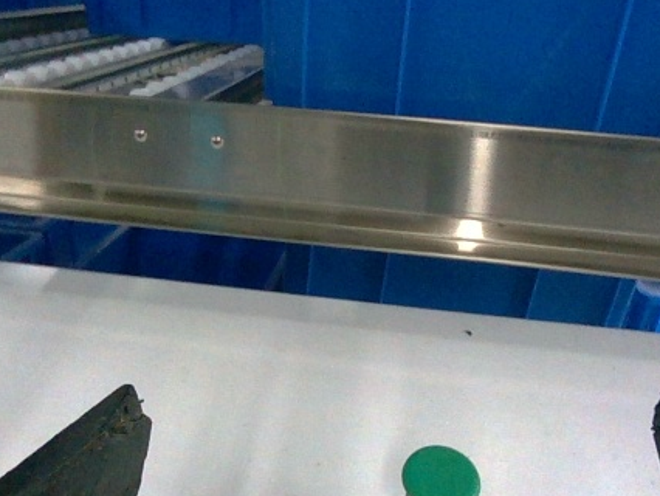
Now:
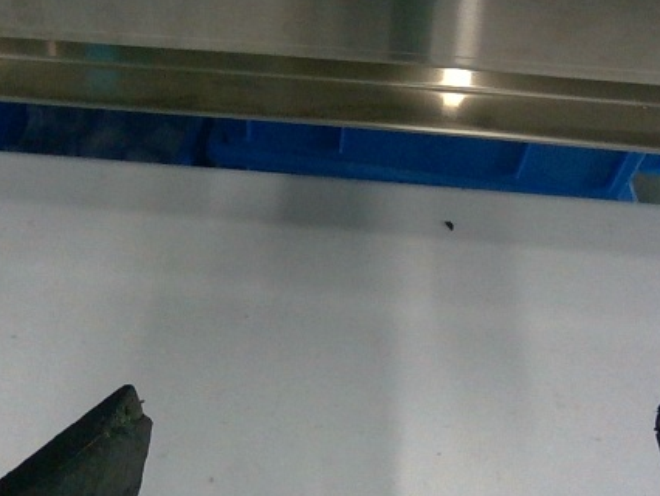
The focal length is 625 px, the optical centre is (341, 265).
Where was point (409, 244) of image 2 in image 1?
[444, 342]
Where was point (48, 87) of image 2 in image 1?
[238, 225]
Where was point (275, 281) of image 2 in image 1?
[355, 359]
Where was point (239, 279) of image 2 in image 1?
[331, 357]
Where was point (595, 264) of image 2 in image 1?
[569, 359]
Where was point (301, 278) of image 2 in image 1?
[372, 358]
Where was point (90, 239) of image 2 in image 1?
[231, 330]
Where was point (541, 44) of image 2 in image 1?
[519, 206]
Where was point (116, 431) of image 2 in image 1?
on the gripper
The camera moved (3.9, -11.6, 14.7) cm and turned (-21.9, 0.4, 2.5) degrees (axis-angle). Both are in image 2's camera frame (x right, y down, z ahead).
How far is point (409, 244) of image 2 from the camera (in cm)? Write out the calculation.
Match in image 1: (444, 342)
Lens distortion: small
With the camera's turn undone = (444, 342) rotated by (21.9, -0.4, -2.5) degrees = (440, 94)
Shift in y = 94 - 244 = -150 px
Pixels from centre = 94 - 265 = -171 px
Depth = (focal length × move down - pixels from centre × move ahead) / shift = (625 × (-11.6) - (-171) × 14.7) / (-150) = (-7250 - (-2513.7)) / (-150) = -4736.3 / (-150) = 31.6 cm
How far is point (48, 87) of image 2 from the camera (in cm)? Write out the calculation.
Match in image 1: (238, 225)
Lens distortion: small
With the camera's turn undone = (238, 225) rotated by (21.9, -0.4, -2.5) degrees = (215, -29)
Shift in x = 215 - 48 = 167 px
Pixels from centre = 215 - 341 = -126 px
Depth = (focal length × move right - pixels from centre × move ahead) / shift = (625 × 3.9 - (-126) × 14.7) / 167 = (2437.5 - (-1852.2)) / 167 = 4289.7 / 167 = 25.7 cm
